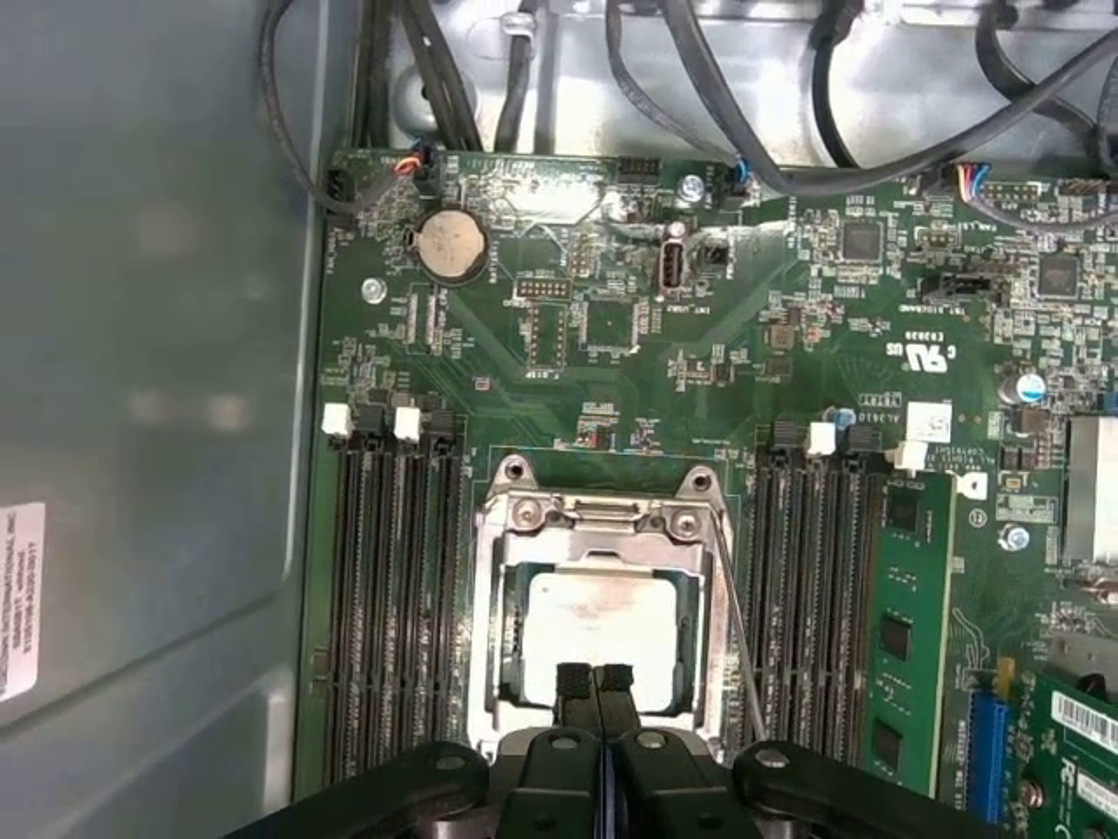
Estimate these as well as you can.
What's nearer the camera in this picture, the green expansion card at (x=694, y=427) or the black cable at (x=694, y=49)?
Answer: the black cable
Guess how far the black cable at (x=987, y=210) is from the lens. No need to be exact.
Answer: 0.19 meters
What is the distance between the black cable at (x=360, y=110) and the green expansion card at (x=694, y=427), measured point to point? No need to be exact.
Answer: 0.15 meters
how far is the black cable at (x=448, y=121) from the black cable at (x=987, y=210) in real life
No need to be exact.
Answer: 0.16 meters
